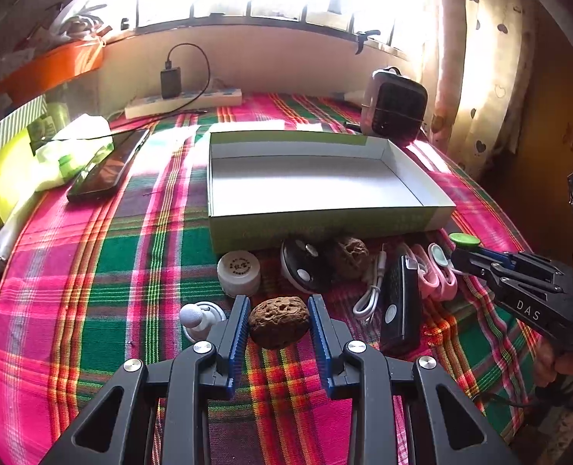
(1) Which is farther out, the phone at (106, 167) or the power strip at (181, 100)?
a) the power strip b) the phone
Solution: a)
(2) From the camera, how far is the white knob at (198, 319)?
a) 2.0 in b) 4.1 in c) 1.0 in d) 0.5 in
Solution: b)
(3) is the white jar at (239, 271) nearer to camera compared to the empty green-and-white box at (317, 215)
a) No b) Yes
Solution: b)
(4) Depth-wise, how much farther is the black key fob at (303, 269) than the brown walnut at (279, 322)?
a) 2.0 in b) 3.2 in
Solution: a)
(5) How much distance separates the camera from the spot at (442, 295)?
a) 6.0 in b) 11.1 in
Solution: a)
